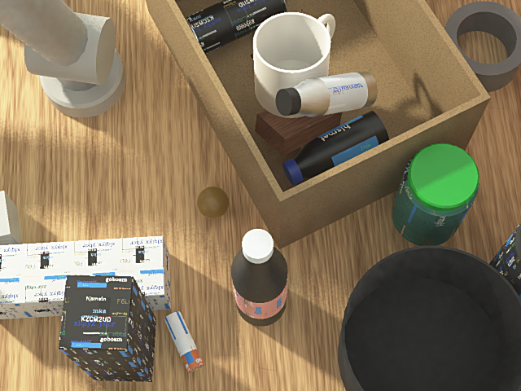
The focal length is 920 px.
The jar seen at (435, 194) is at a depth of one hundred centimetres.
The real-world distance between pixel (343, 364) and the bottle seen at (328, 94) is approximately thirty centimetres.
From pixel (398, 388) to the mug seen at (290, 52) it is forty-two centimetres.
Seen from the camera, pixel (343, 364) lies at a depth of one hundred centimetres.
